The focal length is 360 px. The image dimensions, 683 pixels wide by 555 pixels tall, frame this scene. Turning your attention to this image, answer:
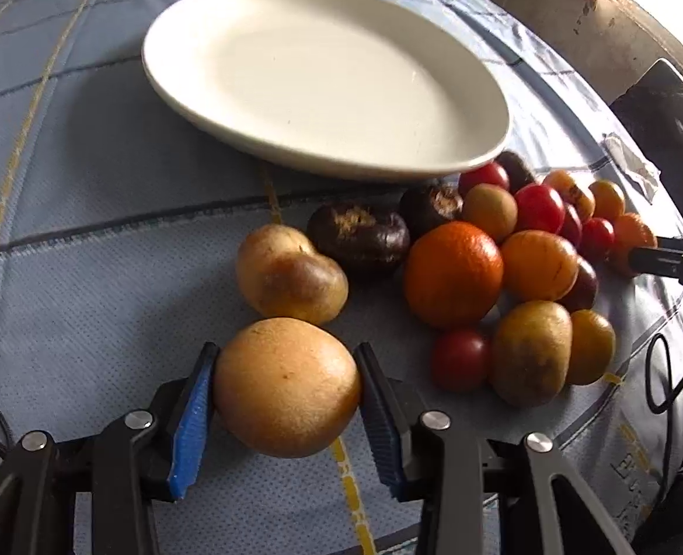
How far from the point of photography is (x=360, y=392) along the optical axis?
10.7 centimetres

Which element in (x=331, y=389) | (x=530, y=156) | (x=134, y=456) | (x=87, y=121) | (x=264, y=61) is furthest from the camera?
(x=530, y=156)

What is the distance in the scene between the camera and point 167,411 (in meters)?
0.08

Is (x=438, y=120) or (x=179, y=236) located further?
(x=438, y=120)

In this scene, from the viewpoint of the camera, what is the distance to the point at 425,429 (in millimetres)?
78

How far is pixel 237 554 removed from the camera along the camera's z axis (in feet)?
0.32

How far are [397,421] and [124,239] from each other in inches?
5.64

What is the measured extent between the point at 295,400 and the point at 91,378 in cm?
9.3

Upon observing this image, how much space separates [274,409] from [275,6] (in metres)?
0.32

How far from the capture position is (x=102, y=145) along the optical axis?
0.17 m

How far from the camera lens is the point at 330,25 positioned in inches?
10.46

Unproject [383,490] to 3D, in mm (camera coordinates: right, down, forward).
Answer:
(19, 82, 121)

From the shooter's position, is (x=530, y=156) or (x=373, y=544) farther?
(x=530, y=156)

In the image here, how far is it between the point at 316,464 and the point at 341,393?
46 millimetres

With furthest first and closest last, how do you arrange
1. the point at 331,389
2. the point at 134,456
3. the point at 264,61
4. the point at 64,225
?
the point at 264,61, the point at 64,225, the point at 331,389, the point at 134,456

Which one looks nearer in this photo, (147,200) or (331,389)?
(331,389)

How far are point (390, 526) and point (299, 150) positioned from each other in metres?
0.16

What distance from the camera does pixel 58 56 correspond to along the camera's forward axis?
194mm

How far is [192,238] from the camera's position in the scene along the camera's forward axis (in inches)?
6.16

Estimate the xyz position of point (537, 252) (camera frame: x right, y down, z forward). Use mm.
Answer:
(87, -10, 141)

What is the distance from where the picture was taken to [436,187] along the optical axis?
181 millimetres

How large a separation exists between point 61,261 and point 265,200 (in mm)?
109

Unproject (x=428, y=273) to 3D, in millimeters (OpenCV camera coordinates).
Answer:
(35, -1, 142)
